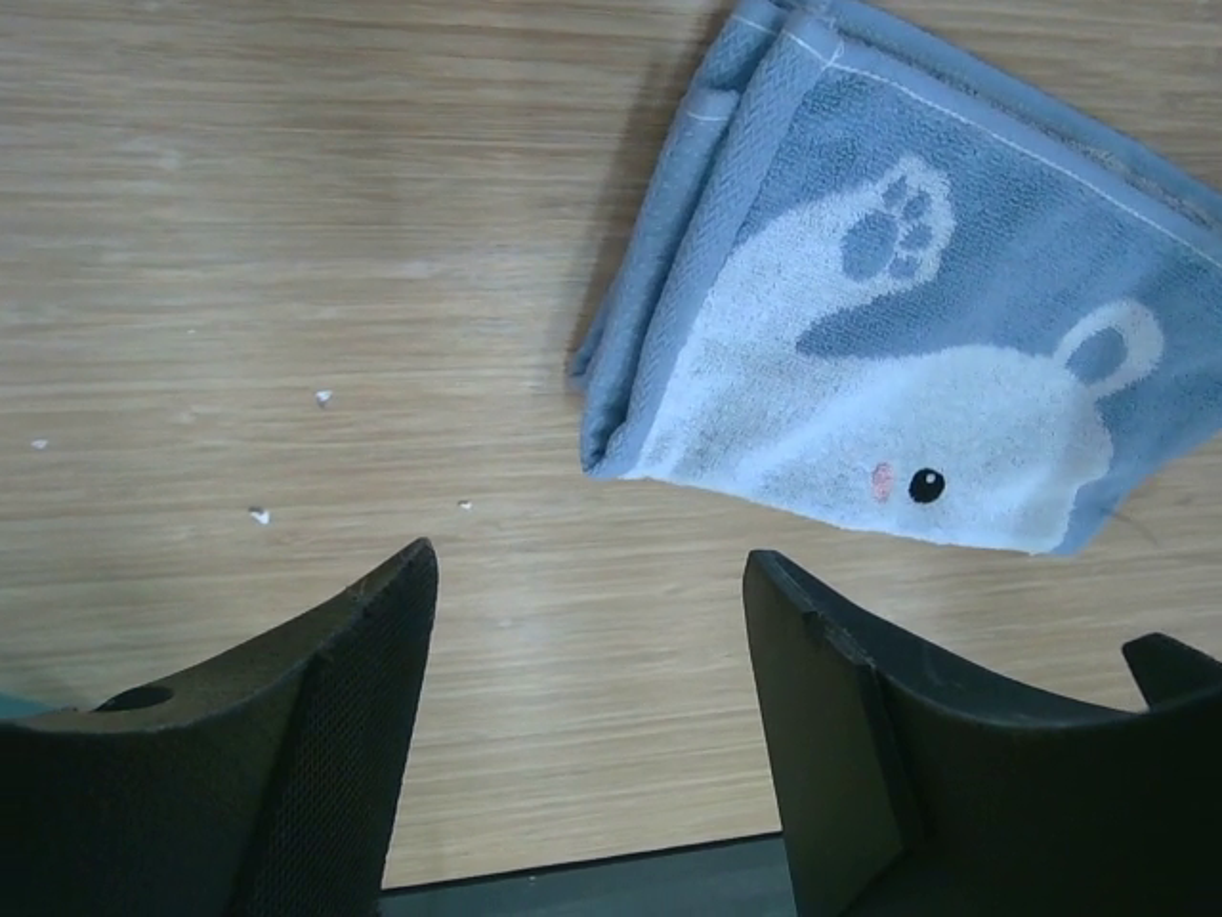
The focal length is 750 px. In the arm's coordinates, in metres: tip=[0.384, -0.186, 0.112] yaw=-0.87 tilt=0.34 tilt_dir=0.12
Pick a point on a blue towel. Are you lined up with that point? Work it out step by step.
Blue towel: at (913, 300)
Spot straight below the gripper: (538, 349)
Gap right in the image: about 0.109 m
Gap up in the image: about 0.015 m
Image right, in the arm's axes = (cos(yaw), sin(yaw)) = (cos(-0.87), sin(-0.87)) = (0.645, -0.764)
Image up, in the arm's axes = (-sin(yaw), cos(yaw)) = (0.764, 0.645)
Move = gap right * image right + gap up * image up = 0.109 * (0.645, -0.764) + 0.015 * (0.764, 0.645) = (0.082, -0.074) m
Target = tip + move = (0.384, -0.186) + (0.082, -0.074) = (0.466, -0.260) m
Distance to move = sqrt(0.082^2 + (-0.074)^2) = 0.110 m
Lined up (within 0.02 m)? 0.110 >= 0.02, so no
